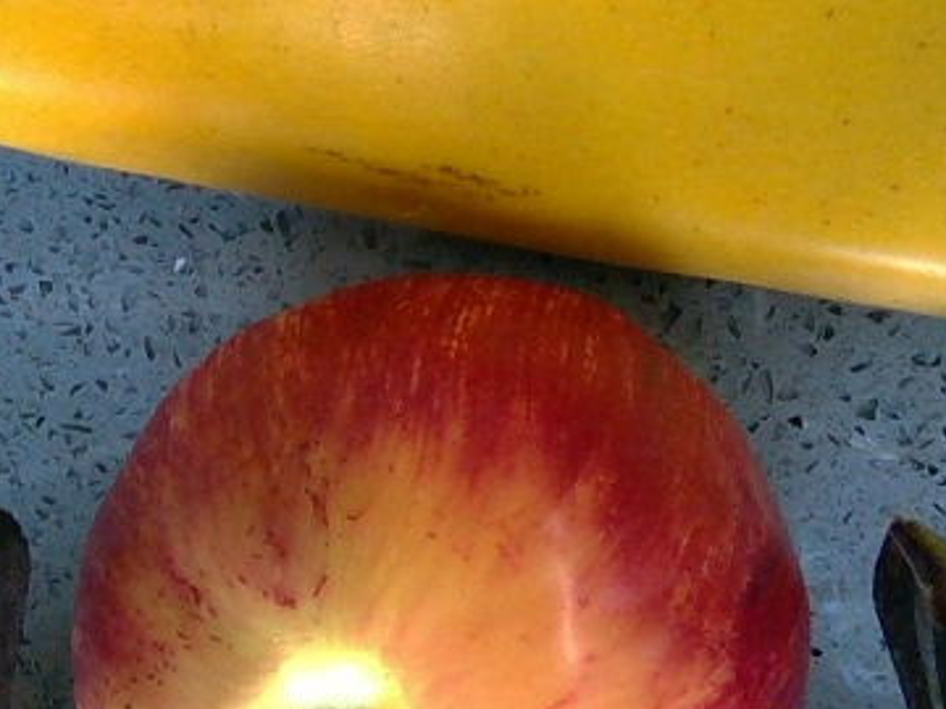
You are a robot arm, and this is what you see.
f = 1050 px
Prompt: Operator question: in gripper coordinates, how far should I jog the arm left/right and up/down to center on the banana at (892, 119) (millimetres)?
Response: right by 43 mm, up by 37 mm

